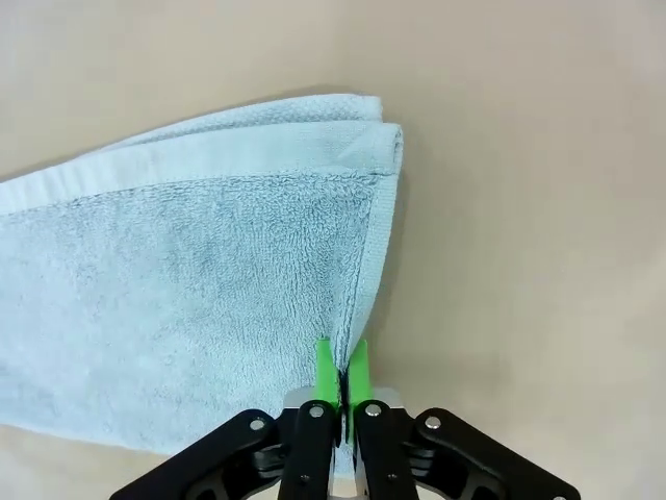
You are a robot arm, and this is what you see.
Input: Please report the distance between the lens and the spot at pixel 435,421.
Output: 9.3 centimeters.
Input: Camera-to-spot at pixel 116,23 range?
Output: 13.0 centimeters.
Input: From this vantage point, how far off is the spot at pixel 534,378?
Output: 18.2 centimeters.
Input: Estimate the distance from the camera to the spot at pixel 413,83.
Output: 13.8 centimeters.
